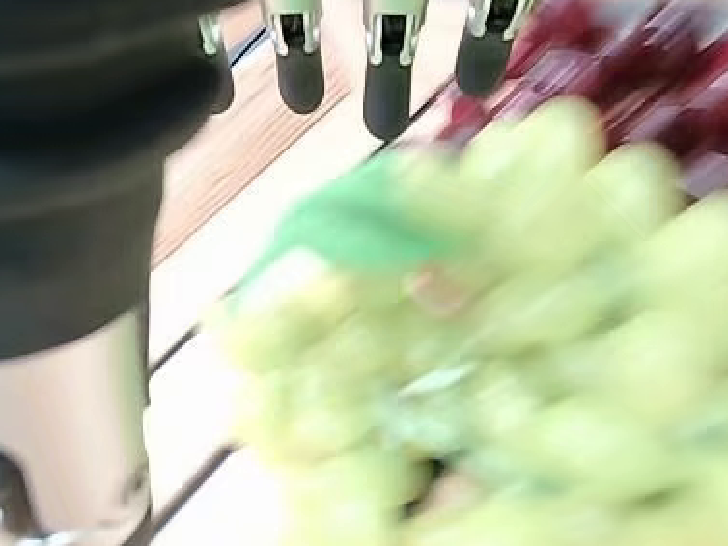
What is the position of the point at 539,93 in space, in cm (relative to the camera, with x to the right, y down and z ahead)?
(6.6, -6.8, 23.2)

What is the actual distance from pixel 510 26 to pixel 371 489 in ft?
0.45

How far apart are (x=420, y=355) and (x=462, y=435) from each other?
26 millimetres

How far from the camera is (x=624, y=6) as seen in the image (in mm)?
250

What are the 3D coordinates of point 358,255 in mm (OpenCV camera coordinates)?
(-2, -5, 179)

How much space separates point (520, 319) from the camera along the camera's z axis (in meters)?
0.18

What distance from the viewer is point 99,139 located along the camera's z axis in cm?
5.3

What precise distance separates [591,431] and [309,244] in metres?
0.09

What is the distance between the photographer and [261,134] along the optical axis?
363 millimetres

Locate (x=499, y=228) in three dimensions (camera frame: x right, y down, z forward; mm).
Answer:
(39, -13, 177)

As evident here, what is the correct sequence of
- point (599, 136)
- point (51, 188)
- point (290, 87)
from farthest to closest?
1. point (599, 136)
2. point (290, 87)
3. point (51, 188)

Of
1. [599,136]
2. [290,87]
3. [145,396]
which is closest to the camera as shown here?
[145,396]

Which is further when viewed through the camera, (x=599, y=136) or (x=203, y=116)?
(x=599, y=136)

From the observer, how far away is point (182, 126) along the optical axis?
5.9 cm

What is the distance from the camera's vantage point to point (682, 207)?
18.1cm

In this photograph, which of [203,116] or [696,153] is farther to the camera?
[696,153]

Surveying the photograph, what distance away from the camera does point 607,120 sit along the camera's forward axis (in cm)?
21.7

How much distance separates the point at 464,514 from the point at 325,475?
47 millimetres

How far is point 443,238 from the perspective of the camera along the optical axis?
17.8 cm

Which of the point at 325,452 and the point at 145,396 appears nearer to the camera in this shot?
the point at 145,396

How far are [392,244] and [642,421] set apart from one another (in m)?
0.08

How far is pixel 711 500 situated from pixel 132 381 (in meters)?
0.14

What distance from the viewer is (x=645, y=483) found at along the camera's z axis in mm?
156
